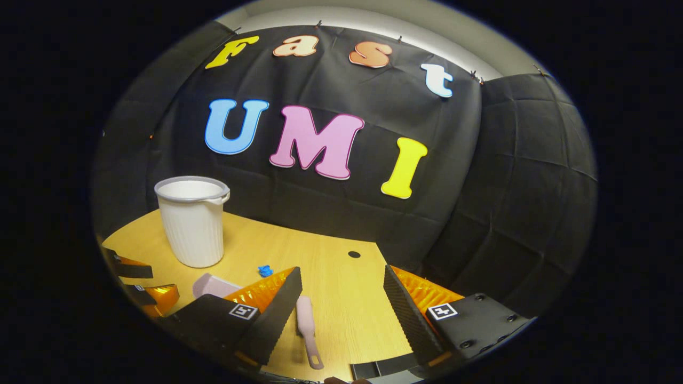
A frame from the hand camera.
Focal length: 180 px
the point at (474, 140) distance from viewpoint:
69.6 cm
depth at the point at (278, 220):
70.9 cm
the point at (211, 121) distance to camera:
54.1 cm
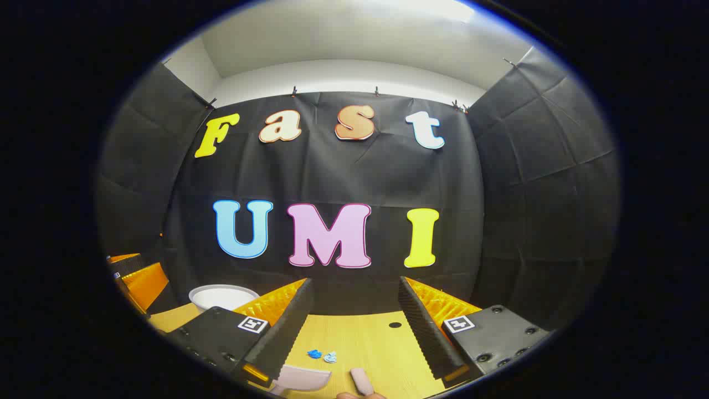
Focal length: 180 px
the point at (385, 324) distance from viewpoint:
56.6 cm
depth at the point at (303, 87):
104.0 cm
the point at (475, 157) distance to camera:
82.9 cm
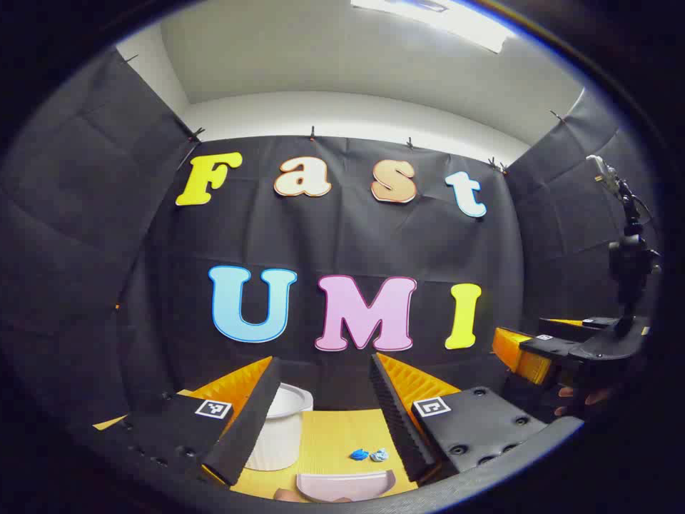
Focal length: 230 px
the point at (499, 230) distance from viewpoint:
73.4 cm
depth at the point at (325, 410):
57.9 cm
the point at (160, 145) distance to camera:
61.0 cm
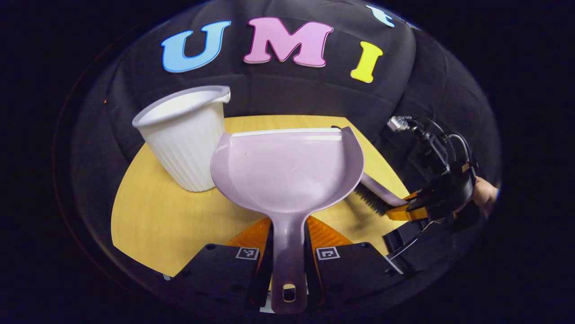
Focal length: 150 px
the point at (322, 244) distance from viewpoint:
8.3 cm
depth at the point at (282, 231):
10.7 cm
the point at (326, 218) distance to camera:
27.8 cm
